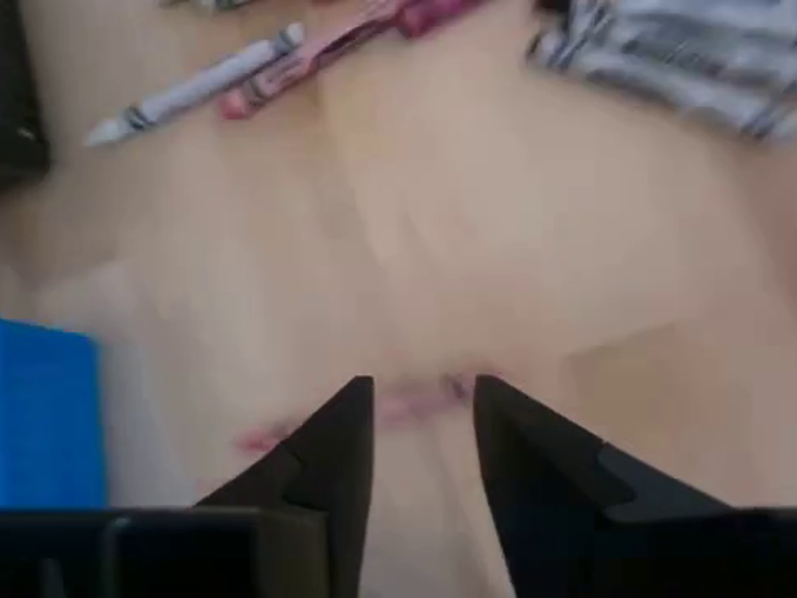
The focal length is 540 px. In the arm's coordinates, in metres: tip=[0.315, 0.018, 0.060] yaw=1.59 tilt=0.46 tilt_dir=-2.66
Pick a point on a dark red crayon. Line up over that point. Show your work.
Dark red crayon: pixel (415, 401)
Where the gripper would land: (459, 370)
Error right in the image ≈ -0.014 m
Error up in the image ≈ -0.010 m
Image right, in the arm's axes = (cos(yaw), sin(yaw)) = (cos(1.59), sin(1.59)) = (-0.019, 1.000)
Image up, in the arm's axes = (-sin(yaw), cos(yaw)) = (-1.000, -0.019)
Move = error right × image right + error up × image up = -0.014 × (-0.019, 1.000) + (-0.010) × (-1.000, -0.019) = (0.010, -0.014) m
Target = tip + move = (0.315, 0.018) + (0.010, -0.014) = (0.325, 0.004) m
Distance to move = √(0.010² + (-0.014)²) = 0.017 m
Lined up to begin with (within 0.02 m)? 0.017 < 0.02, so yes
